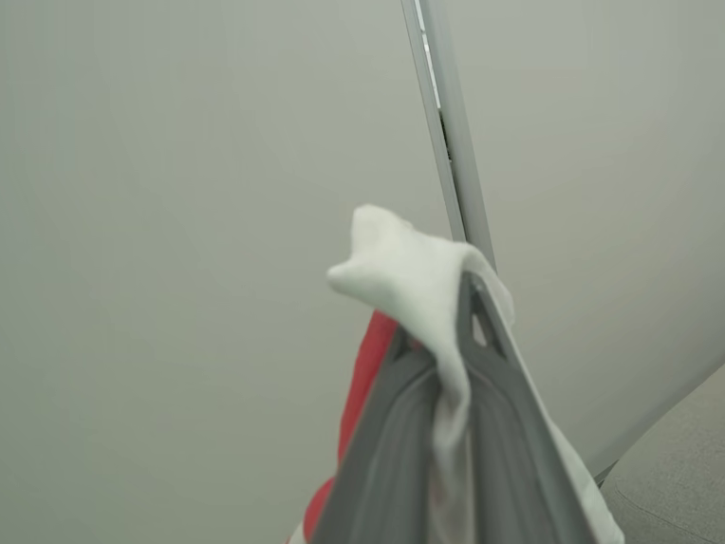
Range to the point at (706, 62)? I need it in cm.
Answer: about 101.4cm
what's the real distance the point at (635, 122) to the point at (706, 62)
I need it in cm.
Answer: about 37.9cm
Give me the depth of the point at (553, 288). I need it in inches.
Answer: about 32.6in
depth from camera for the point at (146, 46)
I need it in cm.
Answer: about 54.5cm
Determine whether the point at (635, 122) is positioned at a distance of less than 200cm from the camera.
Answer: yes
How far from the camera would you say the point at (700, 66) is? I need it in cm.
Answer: about 99.9cm
